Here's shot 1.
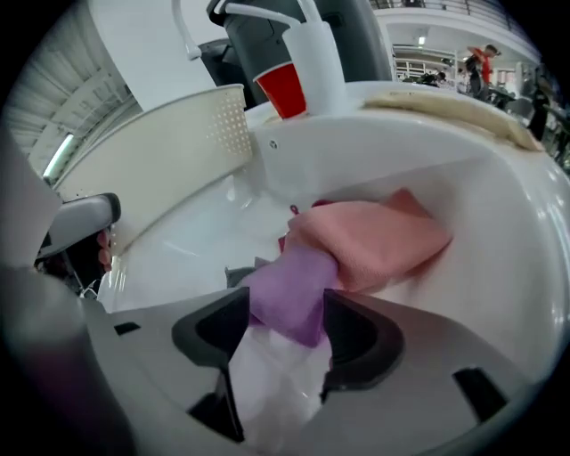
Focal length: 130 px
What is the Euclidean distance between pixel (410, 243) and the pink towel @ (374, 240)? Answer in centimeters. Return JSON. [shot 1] {"estimate_cm": 3.7}
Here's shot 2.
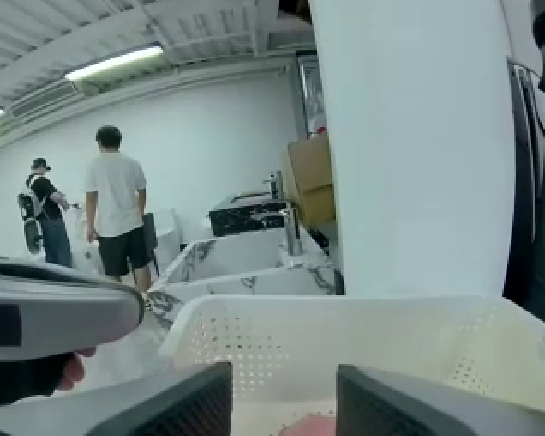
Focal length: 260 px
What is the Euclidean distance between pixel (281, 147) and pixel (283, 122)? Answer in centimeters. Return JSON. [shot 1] {"estimate_cm": 4.0}
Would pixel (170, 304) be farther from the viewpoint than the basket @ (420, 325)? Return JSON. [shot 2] {"estimate": true}
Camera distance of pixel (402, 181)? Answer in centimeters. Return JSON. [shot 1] {"estimate_cm": 11.6}
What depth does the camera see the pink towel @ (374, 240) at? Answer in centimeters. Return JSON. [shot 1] {"estimate_cm": 11.6}
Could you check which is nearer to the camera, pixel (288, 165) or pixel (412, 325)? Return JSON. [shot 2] {"estimate": "pixel (412, 325)"}
